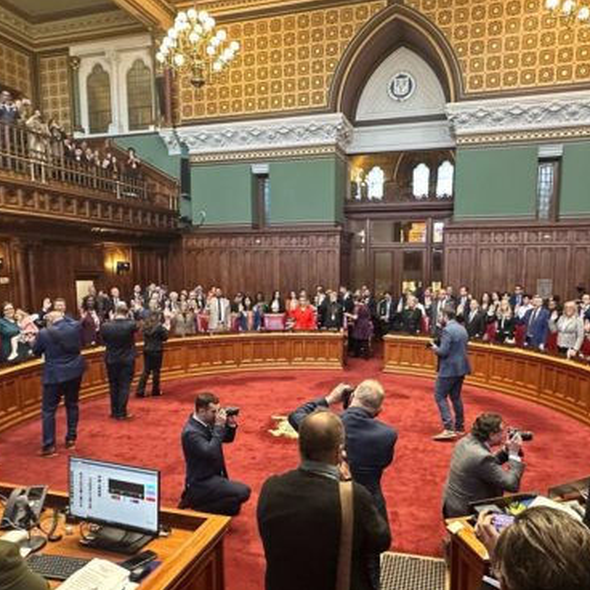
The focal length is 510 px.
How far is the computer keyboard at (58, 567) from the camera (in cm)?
241.6
